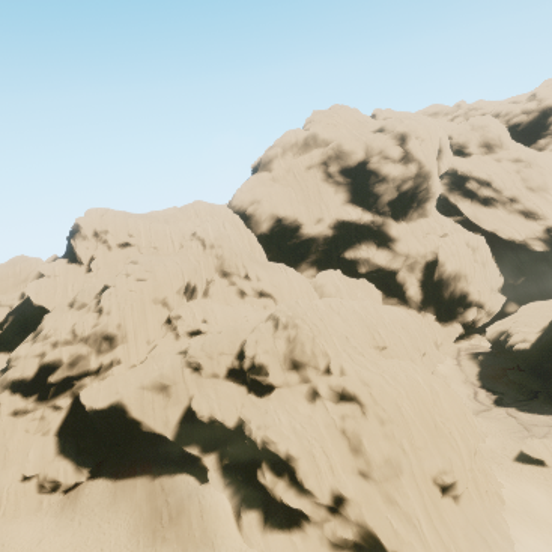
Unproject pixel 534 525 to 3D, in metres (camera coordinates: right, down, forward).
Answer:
(17.96, 17.25, 39.41)

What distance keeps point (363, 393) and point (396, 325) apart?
23857mm

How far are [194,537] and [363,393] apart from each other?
49.8 feet

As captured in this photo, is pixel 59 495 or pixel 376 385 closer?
pixel 376 385

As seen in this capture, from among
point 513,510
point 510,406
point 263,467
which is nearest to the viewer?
point 263,467

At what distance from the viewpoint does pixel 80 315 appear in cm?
5255

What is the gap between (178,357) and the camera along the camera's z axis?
47.3m

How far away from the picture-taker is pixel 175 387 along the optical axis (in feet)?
148

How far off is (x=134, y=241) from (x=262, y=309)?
20.7m

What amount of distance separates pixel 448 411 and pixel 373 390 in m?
5.59

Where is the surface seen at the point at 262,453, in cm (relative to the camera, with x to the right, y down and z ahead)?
(-125, 1290, 3829)

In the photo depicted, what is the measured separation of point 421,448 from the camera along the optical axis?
35.9 meters

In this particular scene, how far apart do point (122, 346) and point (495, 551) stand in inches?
1368

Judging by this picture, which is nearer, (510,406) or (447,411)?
(447,411)

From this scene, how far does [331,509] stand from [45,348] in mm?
32692

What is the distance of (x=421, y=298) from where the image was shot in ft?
267

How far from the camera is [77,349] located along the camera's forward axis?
4953 cm

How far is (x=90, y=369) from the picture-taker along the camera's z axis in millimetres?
49520

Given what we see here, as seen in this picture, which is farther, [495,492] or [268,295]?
[268,295]

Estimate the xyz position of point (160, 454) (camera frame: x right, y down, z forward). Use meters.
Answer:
(-10.45, 15.54, 44.62)

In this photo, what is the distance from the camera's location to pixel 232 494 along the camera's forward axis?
1498 inches

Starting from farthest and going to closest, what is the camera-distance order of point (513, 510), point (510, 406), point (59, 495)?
point (510, 406), point (59, 495), point (513, 510)

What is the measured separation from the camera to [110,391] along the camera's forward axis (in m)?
46.6
